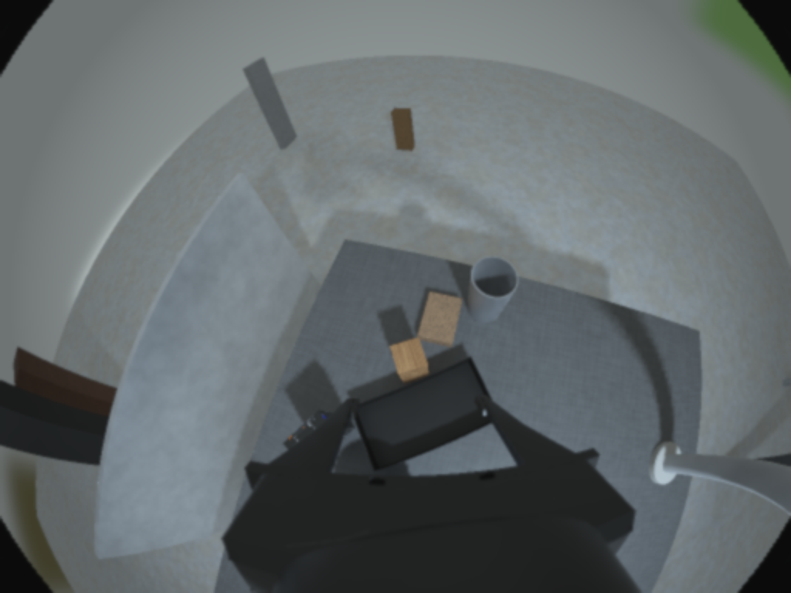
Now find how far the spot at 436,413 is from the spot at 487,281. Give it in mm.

256

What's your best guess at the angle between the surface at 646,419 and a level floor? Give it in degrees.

0

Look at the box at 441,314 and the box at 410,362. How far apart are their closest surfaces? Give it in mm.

25

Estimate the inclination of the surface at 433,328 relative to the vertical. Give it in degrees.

90

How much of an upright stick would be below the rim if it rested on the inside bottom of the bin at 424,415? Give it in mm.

37

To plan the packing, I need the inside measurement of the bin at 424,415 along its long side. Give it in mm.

217

